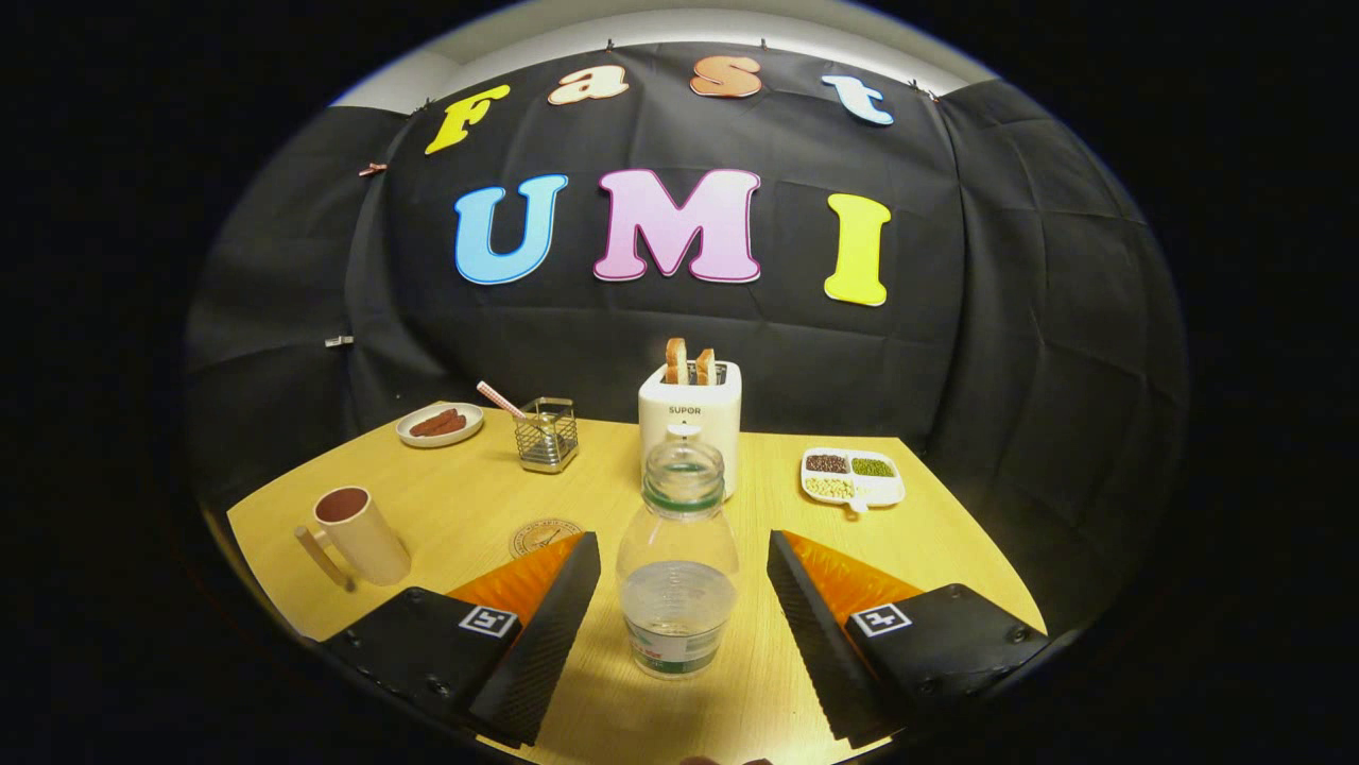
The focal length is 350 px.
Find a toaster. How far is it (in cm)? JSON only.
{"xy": [686, 412], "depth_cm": 39.9}
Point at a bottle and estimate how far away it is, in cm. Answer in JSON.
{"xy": [676, 550], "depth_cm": 13.2}
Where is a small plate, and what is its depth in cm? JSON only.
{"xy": [469, 410], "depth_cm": 69.3}
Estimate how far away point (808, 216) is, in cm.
65.2
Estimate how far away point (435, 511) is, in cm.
35.6
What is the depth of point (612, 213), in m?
0.66
